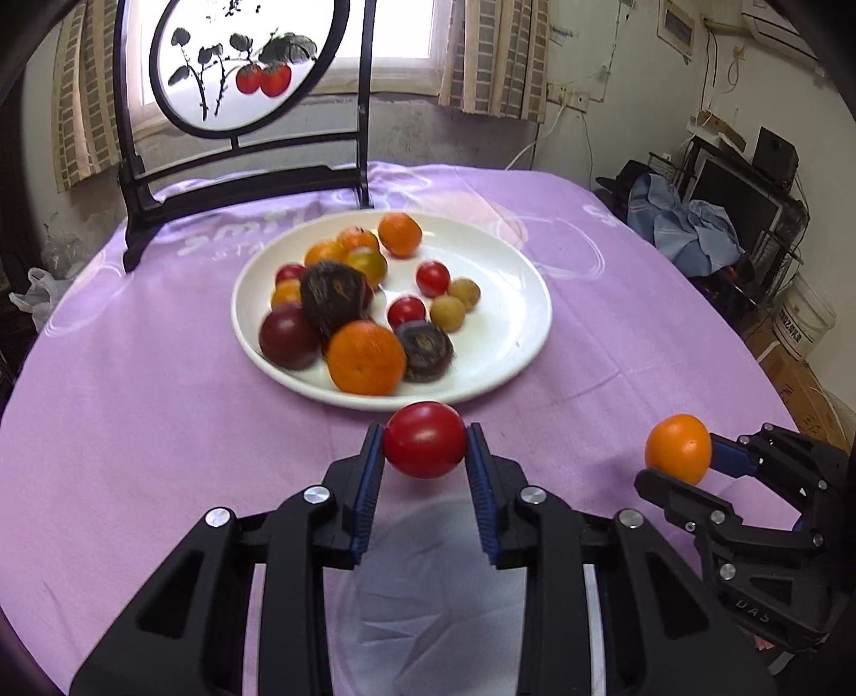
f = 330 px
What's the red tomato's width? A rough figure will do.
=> 1 in.
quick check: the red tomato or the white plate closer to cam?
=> The red tomato.
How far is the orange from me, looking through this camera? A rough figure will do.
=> 4 in.
